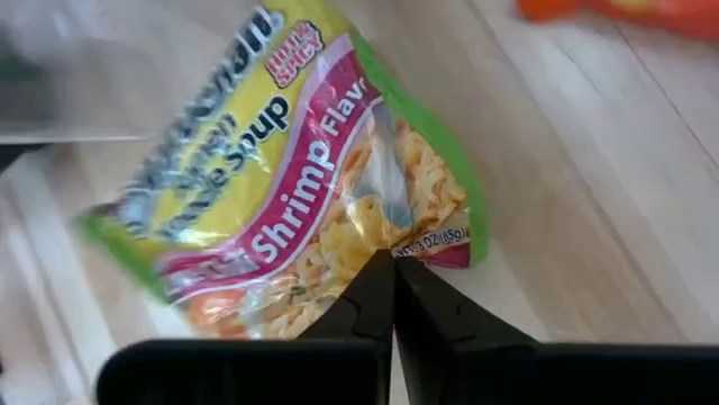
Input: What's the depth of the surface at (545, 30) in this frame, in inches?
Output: Approx. 4.7 inches.
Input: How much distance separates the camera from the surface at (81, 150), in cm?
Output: Approx. 21.6 centimeters.
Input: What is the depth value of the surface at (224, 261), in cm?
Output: Approx. 11.9 centimeters.
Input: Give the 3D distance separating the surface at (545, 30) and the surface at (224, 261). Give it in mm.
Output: Approx. 130 millimeters.
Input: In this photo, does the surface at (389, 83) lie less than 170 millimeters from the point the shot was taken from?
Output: Yes.
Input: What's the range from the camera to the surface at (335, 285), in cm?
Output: Approx. 11.4 centimeters.
